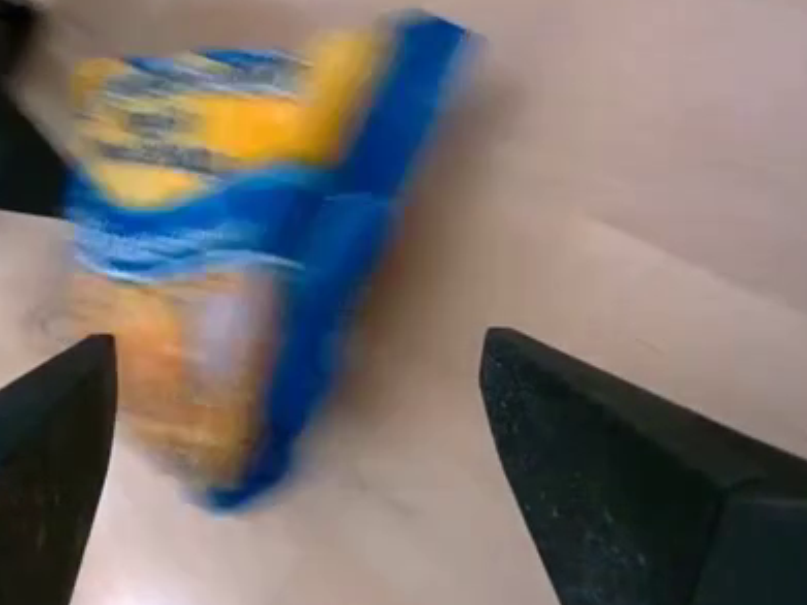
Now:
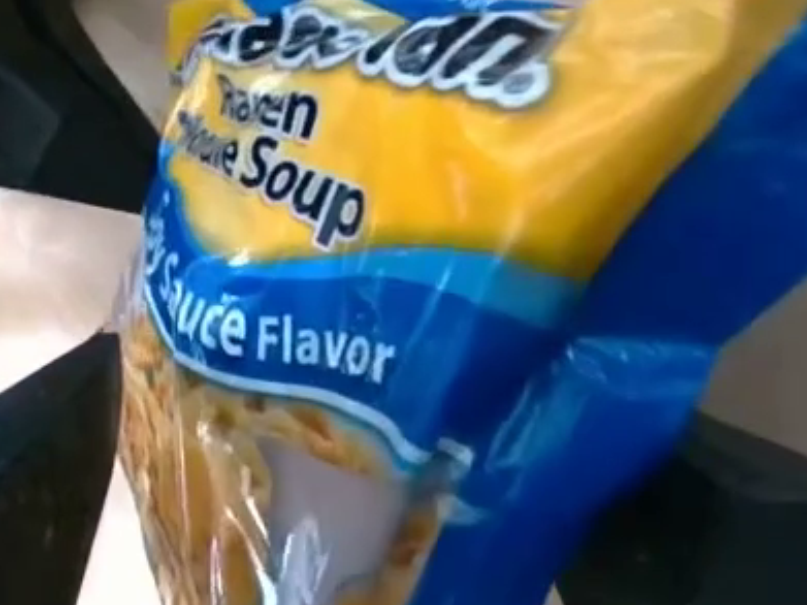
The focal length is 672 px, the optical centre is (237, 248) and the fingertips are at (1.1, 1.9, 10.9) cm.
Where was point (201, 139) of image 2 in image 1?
[112, 146]
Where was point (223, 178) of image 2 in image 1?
[132, 164]
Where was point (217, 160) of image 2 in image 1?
[126, 154]
